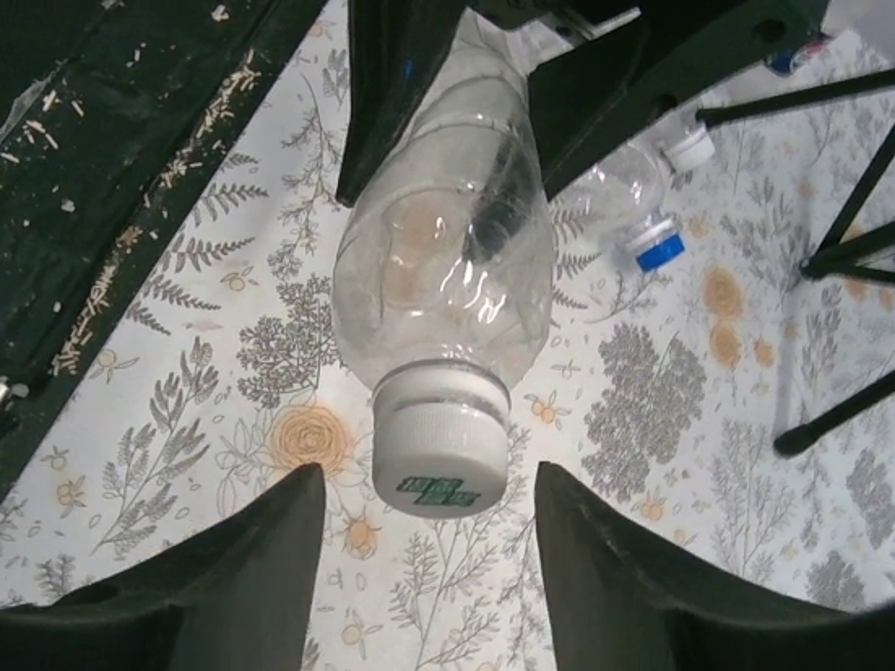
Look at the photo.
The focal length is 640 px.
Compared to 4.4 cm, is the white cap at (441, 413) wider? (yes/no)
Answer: No
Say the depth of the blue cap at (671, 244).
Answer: 39.9 cm
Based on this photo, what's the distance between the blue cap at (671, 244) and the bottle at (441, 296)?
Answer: 30.2 cm
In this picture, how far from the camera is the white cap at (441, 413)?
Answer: 13.0 cm
